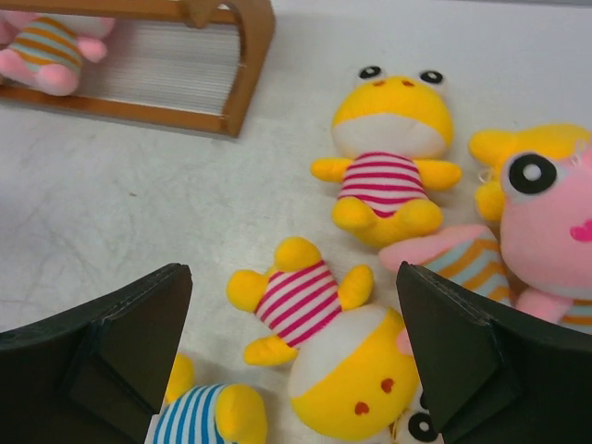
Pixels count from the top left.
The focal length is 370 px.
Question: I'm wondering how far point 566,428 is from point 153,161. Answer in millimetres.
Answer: 495 millimetres

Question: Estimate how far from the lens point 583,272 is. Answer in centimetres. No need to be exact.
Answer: 23 centimetres

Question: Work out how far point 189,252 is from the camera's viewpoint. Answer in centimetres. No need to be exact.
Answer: 43 centimetres

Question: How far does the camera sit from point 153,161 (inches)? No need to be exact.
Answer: 19 inches

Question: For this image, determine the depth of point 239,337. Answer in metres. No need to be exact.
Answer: 0.39 metres

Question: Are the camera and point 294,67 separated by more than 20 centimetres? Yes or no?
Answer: yes

